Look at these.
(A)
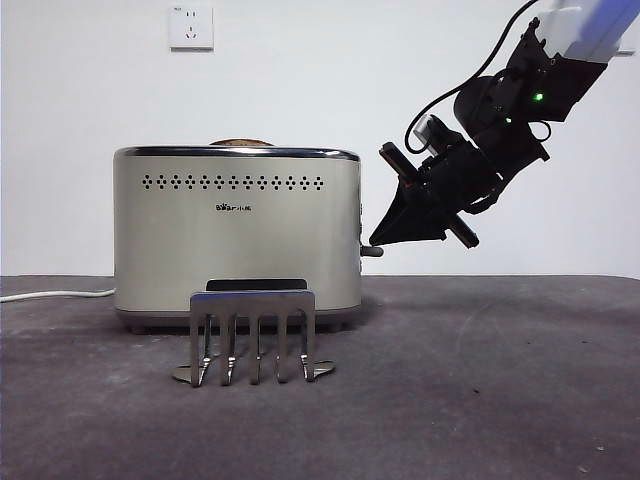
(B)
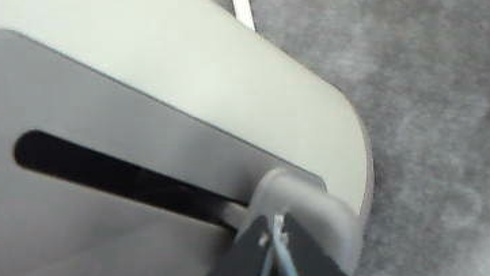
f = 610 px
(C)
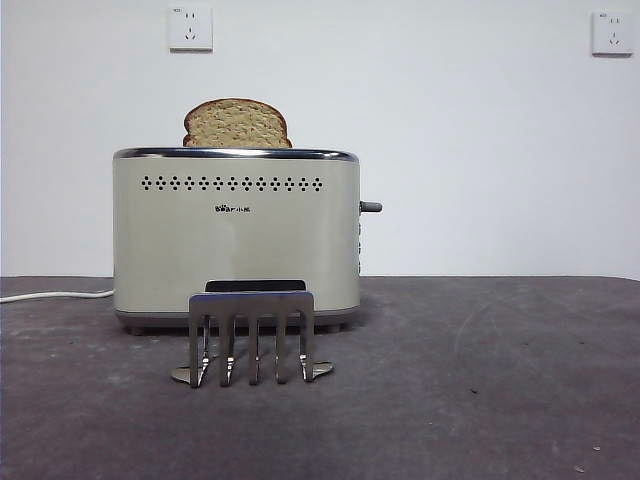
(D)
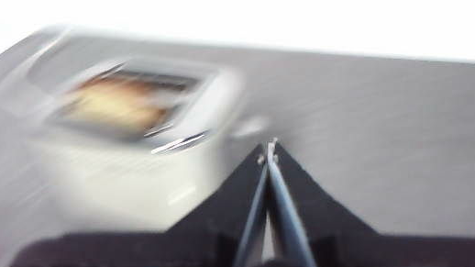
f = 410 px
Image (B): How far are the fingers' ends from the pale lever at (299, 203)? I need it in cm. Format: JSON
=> {"result_cm": 1.7}
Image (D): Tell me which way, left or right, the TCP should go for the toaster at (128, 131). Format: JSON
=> {"result": "left"}
